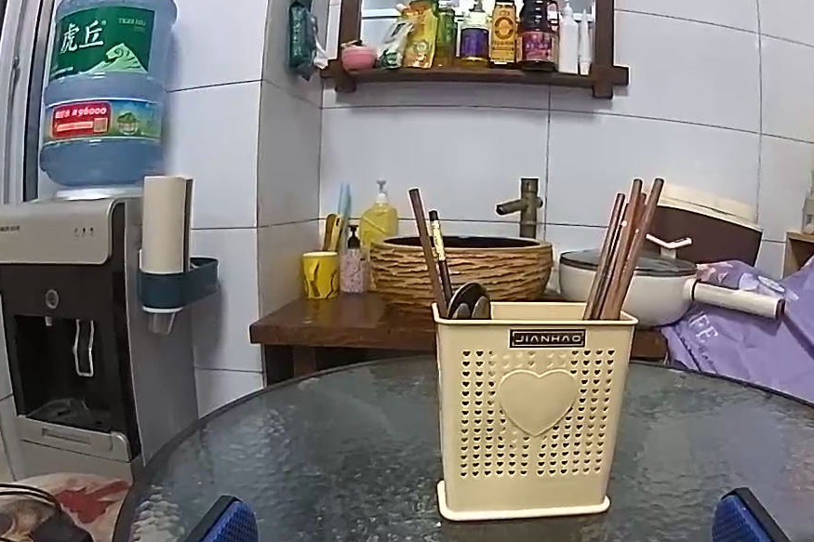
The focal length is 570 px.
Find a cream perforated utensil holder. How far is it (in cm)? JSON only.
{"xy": [532, 410], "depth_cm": 40.3}
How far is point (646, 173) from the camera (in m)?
1.427
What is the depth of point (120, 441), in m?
0.854
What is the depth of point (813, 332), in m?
0.941
